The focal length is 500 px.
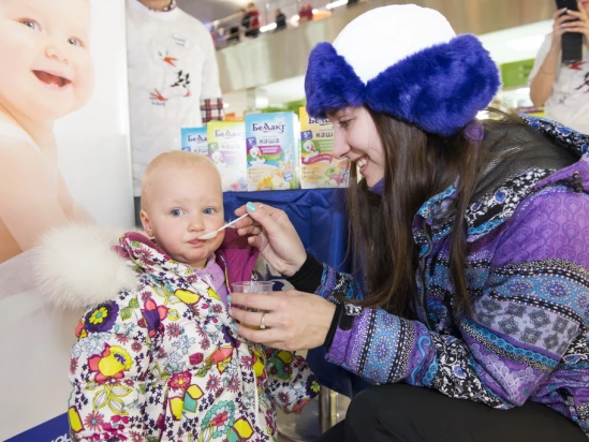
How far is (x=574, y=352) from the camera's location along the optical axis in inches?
40.5

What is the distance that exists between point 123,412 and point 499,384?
84cm

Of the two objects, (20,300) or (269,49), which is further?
(269,49)

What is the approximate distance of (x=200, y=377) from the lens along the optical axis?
1297 mm

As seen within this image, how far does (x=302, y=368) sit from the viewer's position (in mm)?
1614

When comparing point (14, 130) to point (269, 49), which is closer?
point (14, 130)

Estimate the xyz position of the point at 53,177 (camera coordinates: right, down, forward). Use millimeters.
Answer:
(-1055, -190, 2166)

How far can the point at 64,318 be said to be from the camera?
2.16 metres

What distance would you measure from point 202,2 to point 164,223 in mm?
2388

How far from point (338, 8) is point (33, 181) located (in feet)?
11.8

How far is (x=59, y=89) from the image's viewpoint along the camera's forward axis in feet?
7.18

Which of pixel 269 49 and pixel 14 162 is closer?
pixel 14 162

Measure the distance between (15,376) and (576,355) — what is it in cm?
197

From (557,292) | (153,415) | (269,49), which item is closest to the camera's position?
(557,292)

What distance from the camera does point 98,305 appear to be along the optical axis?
1247 mm

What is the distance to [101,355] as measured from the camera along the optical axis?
1.17m

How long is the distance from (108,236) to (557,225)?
1.19 metres

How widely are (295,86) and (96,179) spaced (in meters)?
4.24

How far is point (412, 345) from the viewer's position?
107cm

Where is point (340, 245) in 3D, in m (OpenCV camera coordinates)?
(0.17, 0.09, 1.79)

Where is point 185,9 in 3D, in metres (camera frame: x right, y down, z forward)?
(-0.67, -1.30, 3.05)

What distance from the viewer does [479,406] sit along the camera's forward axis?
3.34ft

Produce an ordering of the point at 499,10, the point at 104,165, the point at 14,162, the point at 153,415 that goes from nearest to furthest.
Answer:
the point at 153,415, the point at 14,162, the point at 104,165, the point at 499,10
